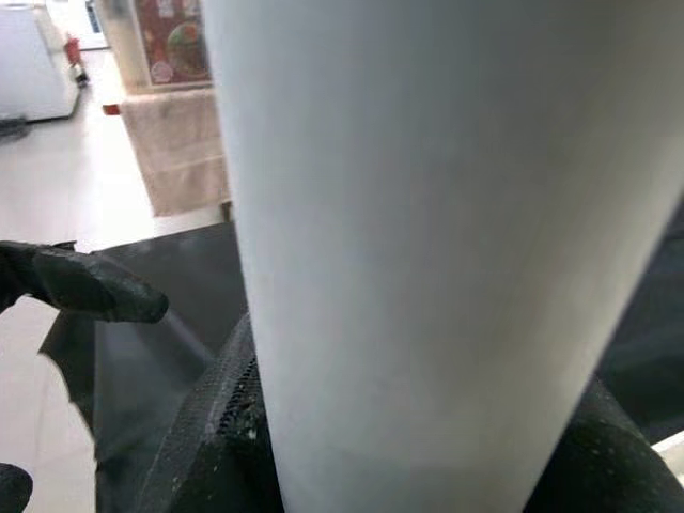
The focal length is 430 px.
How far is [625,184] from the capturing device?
0.148ft

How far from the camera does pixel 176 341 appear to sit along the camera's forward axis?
0.926 feet

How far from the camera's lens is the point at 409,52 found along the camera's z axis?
0.129 ft

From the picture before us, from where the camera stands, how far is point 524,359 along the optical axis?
0.054 metres

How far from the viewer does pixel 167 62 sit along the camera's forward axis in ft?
2.611

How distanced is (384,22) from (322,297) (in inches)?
1.20

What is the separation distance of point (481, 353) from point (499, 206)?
0.74 inches

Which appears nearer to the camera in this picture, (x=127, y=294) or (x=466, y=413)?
(x=466, y=413)

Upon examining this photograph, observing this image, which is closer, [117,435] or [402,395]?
[402,395]

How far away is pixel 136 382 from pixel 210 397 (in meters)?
0.225

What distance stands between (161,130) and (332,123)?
867 millimetres

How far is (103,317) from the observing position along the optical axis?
0.602 ft

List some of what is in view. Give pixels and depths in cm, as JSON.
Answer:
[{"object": "leg", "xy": [429, 214], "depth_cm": 4.5}]

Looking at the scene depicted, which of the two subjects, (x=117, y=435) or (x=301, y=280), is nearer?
(x=301, y=280)

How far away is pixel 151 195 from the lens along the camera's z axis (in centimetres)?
86.7

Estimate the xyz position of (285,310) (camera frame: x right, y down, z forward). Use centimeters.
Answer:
(-0.7, 0.8, 5.7)

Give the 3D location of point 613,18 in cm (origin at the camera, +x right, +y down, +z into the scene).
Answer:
(2.4, -2.0, 3.7)

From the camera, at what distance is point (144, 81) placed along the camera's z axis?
31.47 inches
